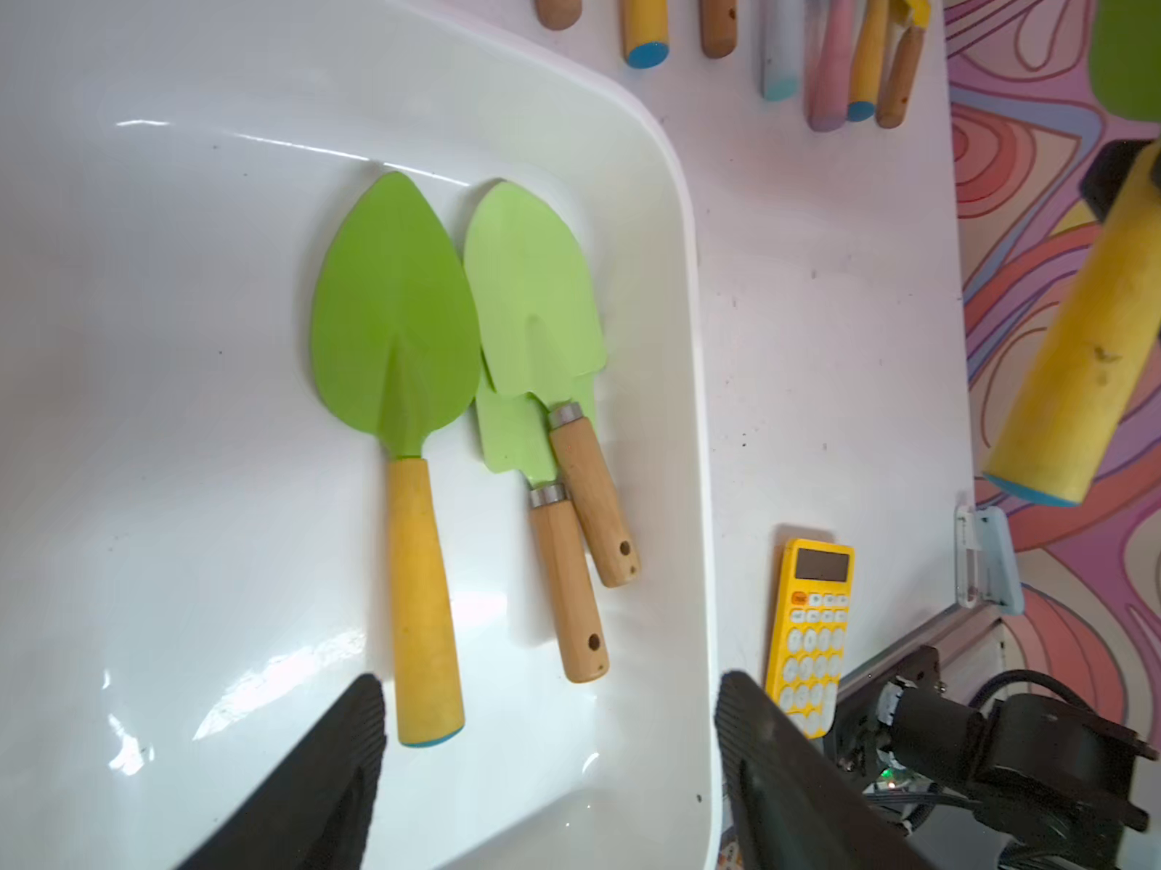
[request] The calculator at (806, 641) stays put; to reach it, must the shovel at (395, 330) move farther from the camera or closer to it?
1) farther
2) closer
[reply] 1
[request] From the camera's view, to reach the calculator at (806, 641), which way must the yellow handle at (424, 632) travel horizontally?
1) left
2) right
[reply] 2
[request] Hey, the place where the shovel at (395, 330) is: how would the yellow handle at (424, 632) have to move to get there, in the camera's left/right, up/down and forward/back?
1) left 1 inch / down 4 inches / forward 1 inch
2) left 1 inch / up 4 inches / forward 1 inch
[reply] 2
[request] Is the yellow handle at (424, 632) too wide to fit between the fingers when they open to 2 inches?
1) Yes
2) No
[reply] 2
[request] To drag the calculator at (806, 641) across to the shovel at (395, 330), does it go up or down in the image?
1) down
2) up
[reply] 2
